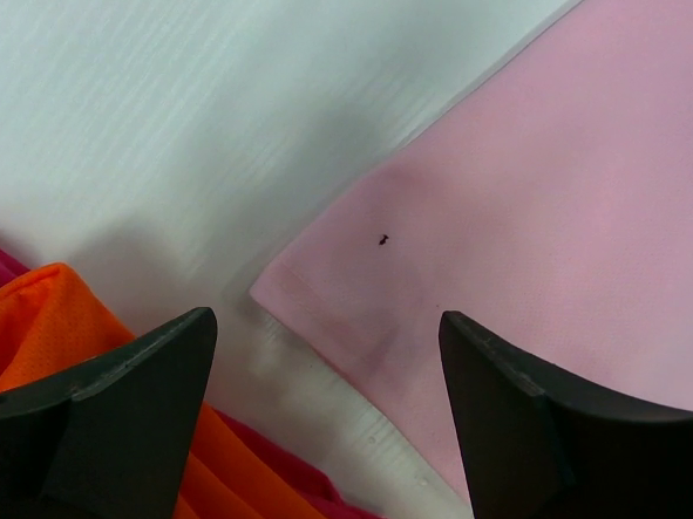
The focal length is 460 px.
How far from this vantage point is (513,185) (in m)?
0.158

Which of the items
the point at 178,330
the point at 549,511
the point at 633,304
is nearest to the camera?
the point at 549,511

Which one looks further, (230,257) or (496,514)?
(230,257)

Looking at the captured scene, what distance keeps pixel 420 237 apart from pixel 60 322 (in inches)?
4.44

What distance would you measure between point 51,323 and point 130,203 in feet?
0.182

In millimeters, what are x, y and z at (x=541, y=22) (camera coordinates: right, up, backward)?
(62, 76, -147)

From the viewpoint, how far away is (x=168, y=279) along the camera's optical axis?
0.542ft

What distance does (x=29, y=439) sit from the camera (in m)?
0.063

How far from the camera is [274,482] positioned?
15.0cm

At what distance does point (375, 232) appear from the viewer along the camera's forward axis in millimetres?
161

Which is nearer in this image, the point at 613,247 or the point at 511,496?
the point at 511,496

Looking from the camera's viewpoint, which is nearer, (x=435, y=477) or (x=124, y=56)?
(x=124, y=56)

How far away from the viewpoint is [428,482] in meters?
0.184

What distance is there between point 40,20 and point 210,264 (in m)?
0.095

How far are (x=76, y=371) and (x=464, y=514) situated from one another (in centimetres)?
16.5

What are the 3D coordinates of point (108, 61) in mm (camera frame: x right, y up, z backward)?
(-78, 65, -149)

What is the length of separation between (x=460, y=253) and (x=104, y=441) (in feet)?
0.400

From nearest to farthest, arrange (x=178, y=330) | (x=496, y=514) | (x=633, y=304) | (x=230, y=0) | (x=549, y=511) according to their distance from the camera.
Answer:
(x=549, y=511)
(x=496, y=514)
(x=178, y=330)
(x=230, y=0)
(x=633, y=304)

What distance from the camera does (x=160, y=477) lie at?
0.107 meters

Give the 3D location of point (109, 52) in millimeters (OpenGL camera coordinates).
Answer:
(-77, 68, -148)

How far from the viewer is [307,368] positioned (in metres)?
0.173

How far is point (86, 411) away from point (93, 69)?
121 millimetres

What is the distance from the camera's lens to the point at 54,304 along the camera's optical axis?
0.120m
